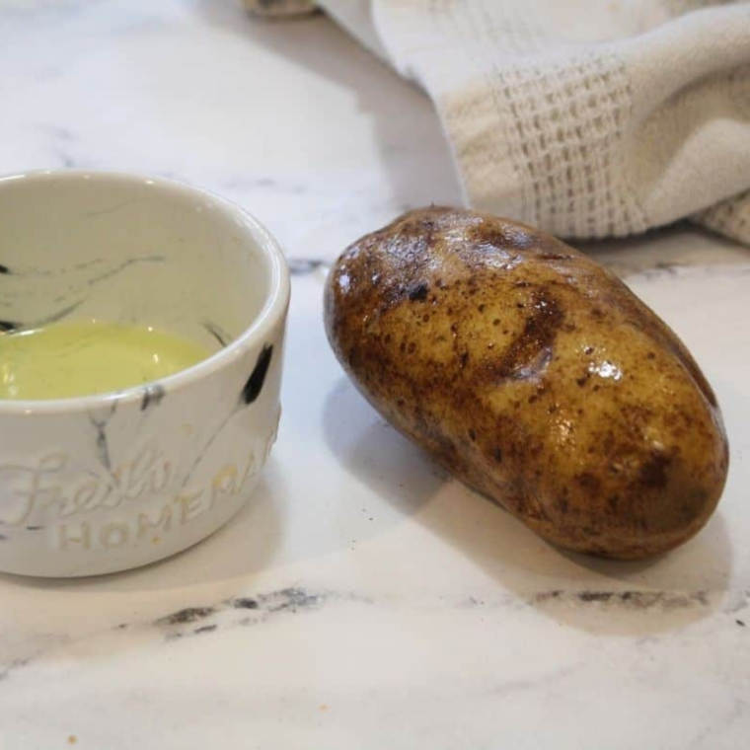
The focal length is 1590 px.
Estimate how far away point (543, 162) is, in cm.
50.4
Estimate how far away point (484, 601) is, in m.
0.401
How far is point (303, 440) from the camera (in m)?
0.451
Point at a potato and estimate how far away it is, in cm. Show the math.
Position in the image: (530, 379)
Endpoints: (352, 246), (711, 512)
Size in pixels = sqrt((711 - 352)^2 + (512 - 246)^2) = 447 px
True size: about 11.3 cm
Depth = focal length * true size / size in pixels = 1590 * 11.3 / 447 = 40.2 cm
